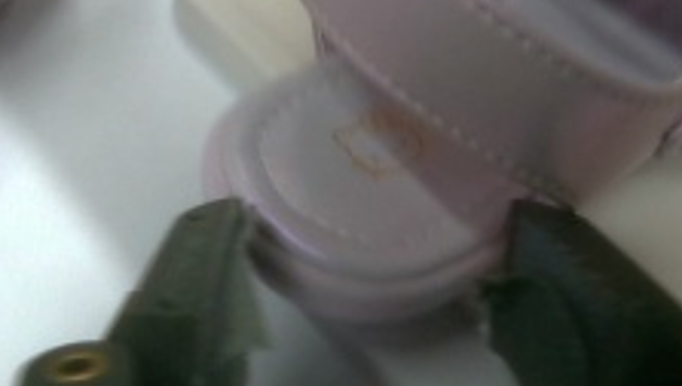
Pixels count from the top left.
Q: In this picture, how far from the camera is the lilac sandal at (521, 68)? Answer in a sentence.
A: From the lens, the lilac sandal at (521, 68) is about 90 mm away.
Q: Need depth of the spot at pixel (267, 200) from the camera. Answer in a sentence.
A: The spot at pixel (267, 200) is at a depth of 100 mm.
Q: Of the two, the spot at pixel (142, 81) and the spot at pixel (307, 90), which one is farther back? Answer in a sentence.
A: For the spot at pixel (142, 81) versus the spot at pixel (307, 90), the deeper object is the spot at pixel (142, 81).
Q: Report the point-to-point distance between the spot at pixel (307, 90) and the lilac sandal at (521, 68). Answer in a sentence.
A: As the crow flies, the spot at pixel (307, 90) to the lilac sandal at (521, 68) is 45 mm.
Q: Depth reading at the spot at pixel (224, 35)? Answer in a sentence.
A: The depth of the spot at pixel (224, 35) is 162 mm.
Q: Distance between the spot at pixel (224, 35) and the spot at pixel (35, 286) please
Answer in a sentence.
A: As the crow flies, the spot at pixel (224, 35) to the spot at pixel (35, 286) is 74 mm.
